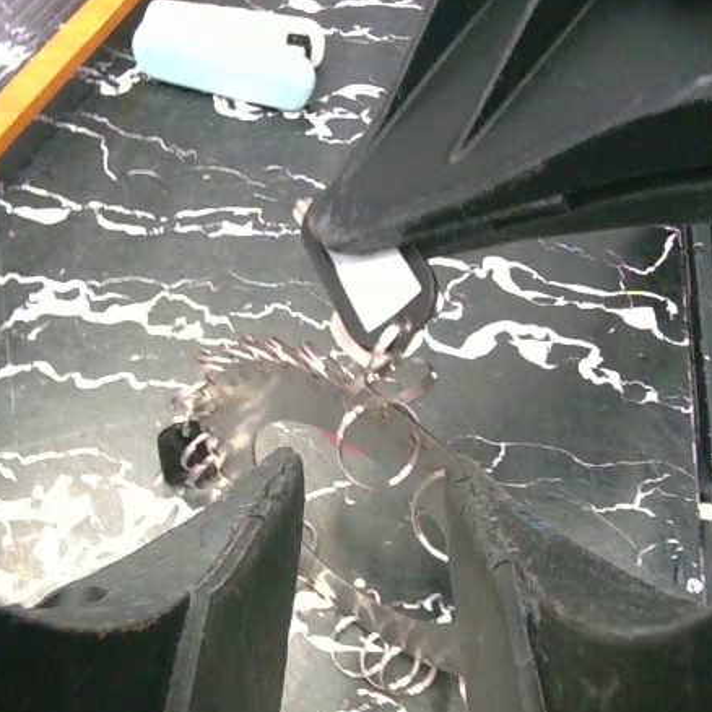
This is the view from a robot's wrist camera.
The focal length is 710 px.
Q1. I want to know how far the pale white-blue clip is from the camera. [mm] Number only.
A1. 395

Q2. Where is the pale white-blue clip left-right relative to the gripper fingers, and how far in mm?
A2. left 78

